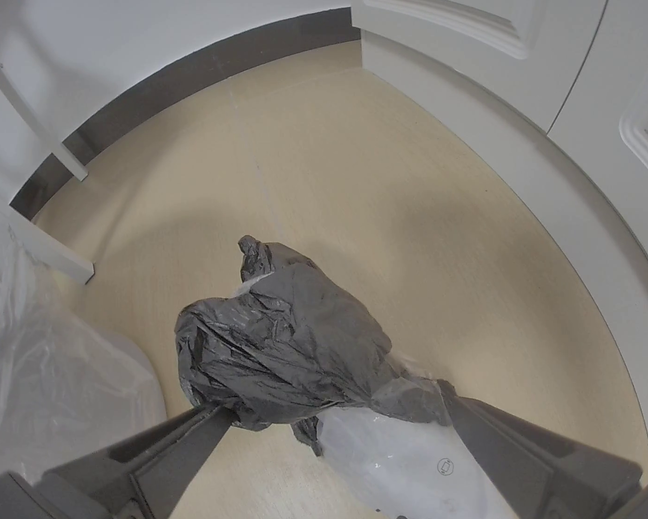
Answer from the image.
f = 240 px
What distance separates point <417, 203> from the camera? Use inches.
Roughly 9.6 inches.

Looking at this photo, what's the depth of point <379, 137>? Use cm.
It's 30.3 centimetres away.

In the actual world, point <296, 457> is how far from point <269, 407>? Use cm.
About 12.2 centimetres, straight-line.

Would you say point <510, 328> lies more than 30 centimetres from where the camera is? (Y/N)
N

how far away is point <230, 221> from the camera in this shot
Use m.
I'd say 0.269 metres.

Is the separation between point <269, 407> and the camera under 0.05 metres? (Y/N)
N

